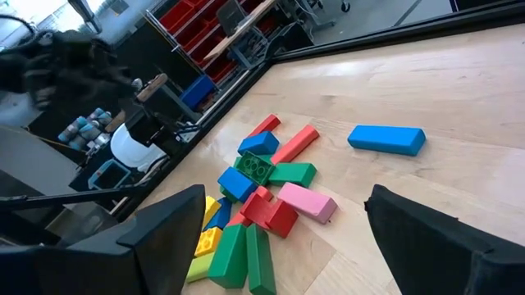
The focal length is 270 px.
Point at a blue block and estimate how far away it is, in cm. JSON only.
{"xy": [399, 140], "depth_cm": 25.1}
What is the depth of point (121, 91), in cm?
44.2
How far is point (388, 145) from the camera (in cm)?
25.9
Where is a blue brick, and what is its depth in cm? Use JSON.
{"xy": [261, 143], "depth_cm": 40.5}
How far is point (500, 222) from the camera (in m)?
0.17
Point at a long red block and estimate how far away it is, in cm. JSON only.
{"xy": [303, 138], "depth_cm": 36.7}
